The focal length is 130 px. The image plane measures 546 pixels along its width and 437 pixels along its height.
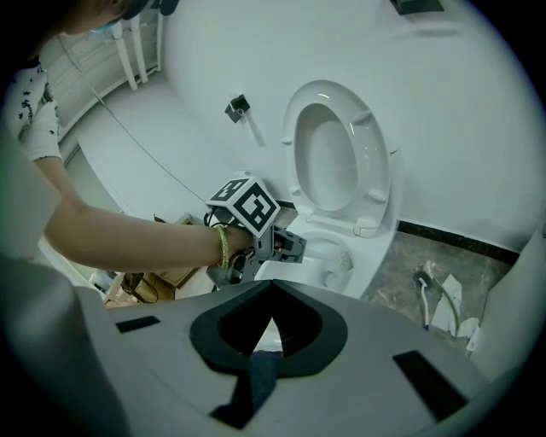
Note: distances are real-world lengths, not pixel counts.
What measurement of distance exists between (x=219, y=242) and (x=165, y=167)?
198.1cm

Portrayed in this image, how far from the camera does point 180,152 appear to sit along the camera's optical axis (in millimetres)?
1442

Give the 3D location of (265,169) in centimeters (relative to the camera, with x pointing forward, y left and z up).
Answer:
(120.4, 7.0, 48.5)

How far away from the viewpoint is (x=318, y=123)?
0.324 meters

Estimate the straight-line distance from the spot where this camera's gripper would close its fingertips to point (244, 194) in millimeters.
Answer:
107

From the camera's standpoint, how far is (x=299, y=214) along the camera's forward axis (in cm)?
54.3

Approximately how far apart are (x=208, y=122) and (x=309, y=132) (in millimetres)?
1498

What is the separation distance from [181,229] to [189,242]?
2.3cm

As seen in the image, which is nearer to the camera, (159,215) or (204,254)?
(204,254)

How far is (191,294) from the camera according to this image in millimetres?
1131

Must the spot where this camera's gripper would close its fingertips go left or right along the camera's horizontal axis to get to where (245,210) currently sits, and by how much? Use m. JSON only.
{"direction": "left", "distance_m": 0.028}

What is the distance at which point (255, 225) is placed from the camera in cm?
16.8

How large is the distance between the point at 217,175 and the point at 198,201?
475 millimetres

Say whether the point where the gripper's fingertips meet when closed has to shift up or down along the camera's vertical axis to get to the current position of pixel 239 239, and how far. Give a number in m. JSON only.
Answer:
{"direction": "up", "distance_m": 0.024}

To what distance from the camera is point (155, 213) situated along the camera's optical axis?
140.4 cm

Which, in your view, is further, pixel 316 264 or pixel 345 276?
pixel 316 264

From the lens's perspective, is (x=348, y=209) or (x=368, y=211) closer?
(x=368, y=211)

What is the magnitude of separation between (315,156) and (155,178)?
198.4 centimetres

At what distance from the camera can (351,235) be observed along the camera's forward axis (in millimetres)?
377

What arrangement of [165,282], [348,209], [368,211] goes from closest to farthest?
[368,211] < [348,209] < [165,282]

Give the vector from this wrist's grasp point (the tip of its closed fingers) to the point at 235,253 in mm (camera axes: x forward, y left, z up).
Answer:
(77, 48, 1)

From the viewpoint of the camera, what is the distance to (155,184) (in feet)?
4.409

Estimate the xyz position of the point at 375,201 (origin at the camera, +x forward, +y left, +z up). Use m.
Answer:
(0.279, -0.266, 0.045)

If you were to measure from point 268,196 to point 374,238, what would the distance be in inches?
14.18

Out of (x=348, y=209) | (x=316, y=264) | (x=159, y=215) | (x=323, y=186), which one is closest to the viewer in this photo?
(x=348, y=209)

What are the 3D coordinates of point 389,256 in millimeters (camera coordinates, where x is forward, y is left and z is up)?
(574, -670, -215)

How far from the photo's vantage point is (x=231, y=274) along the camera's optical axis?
183mm
